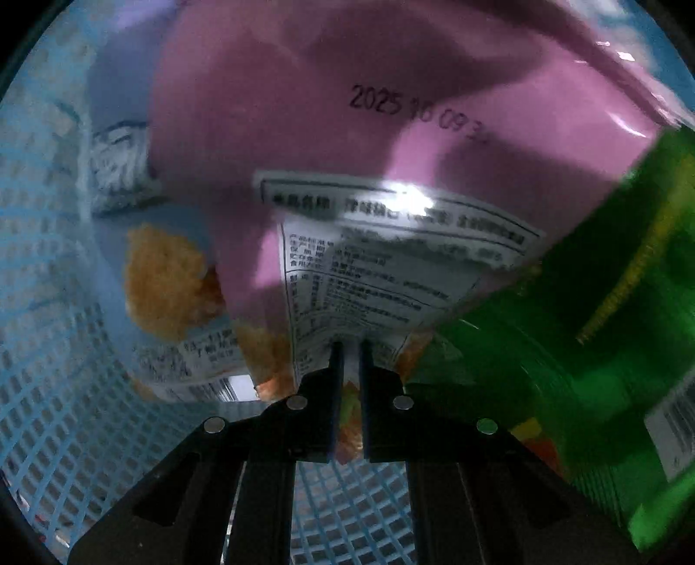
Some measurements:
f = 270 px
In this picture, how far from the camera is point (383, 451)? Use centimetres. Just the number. 6.2
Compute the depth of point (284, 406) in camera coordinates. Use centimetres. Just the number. 7.3
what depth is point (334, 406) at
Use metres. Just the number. 0.077
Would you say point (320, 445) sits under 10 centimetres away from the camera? Yes.
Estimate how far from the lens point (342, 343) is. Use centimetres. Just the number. 10.0
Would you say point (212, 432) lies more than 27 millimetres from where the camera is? Yes.
